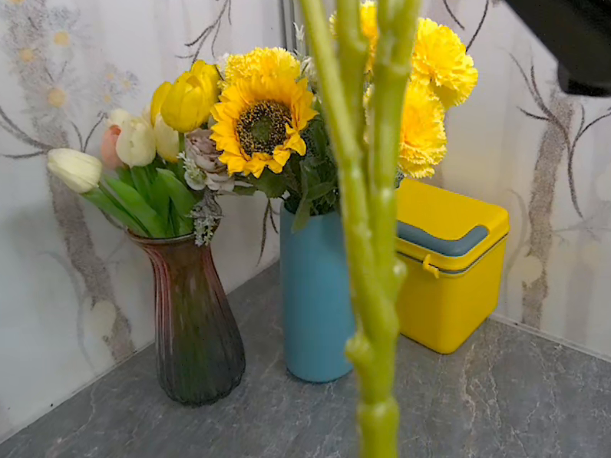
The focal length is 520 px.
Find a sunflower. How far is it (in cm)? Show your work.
Position in the image: (263, 115)
Edges: (256, 72), (271, 169)
Size in pixels = √((271 - 256)² + (169 - 72)²) = 98 px
Real size ≈ 8.2 cm
Depth = focal length · real size / size in pixels = 520 · 8.2 / 98 = 43.5 cm
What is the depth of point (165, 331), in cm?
57.4
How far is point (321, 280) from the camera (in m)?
0.579
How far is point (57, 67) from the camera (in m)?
0.573
